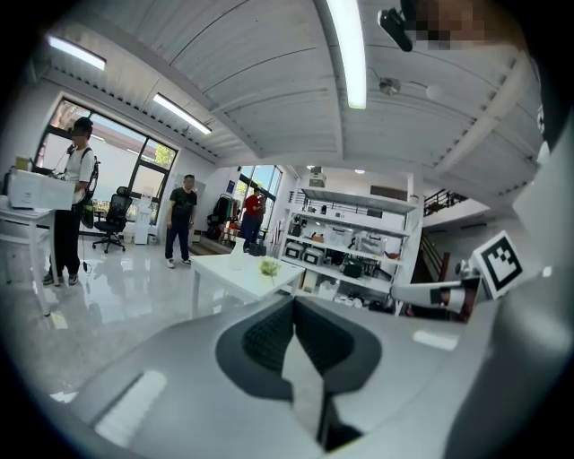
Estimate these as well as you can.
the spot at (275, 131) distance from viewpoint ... 7.4 ft
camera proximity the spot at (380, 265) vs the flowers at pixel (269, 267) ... the flowers at pixel (269, 267)
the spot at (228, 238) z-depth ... 12.5 ft
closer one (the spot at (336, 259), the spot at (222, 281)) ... the spot at (222, 281)
